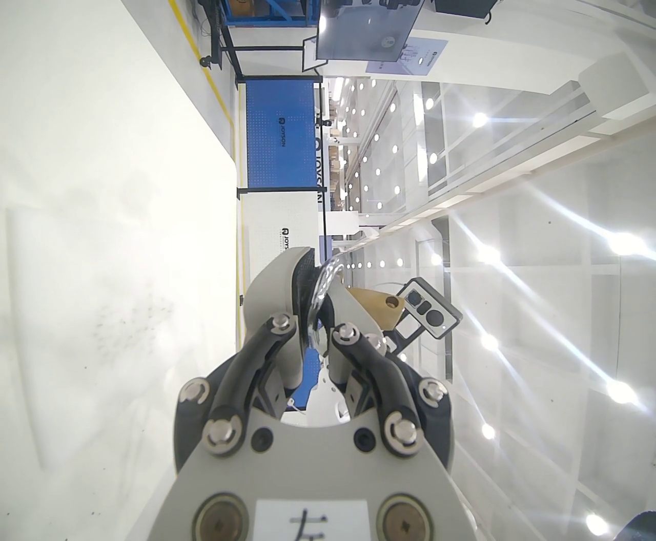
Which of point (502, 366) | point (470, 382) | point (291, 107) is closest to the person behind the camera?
point (291, 107)

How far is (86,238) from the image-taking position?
20.9cm

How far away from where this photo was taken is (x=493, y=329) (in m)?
5.782

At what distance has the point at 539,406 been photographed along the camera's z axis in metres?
4.878

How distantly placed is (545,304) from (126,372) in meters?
6.854

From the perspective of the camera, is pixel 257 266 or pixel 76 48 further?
pixel 257 266

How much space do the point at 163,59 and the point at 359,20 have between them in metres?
1.504

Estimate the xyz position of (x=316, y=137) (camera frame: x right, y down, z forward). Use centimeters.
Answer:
(-2.0, -172.2, 311.4)

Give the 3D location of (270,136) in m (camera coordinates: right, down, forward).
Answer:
(-0.613, -1.709, 3.071)

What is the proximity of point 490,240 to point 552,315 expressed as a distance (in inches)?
82.97

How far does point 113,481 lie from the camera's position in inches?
9.20

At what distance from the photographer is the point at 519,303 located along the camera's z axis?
209.67 inches

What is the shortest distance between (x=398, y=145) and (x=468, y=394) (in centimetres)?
726.4

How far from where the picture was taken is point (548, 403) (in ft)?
15.540

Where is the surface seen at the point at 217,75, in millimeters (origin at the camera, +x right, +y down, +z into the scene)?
(-1009, -1945, 2327)

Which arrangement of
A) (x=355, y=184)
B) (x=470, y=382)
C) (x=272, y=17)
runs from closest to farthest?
(x=272, y=17) < (x=470, y=382) < (x=355, y=184)

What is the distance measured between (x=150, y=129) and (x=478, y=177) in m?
7.039

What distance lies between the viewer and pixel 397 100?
711.1 centimetres

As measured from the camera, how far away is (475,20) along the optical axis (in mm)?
2413

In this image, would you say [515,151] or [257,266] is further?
[515,151]

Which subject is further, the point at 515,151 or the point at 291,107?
the point at 515,151

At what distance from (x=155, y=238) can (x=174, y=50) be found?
205.4 centimetres

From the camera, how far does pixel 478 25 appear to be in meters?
2.423
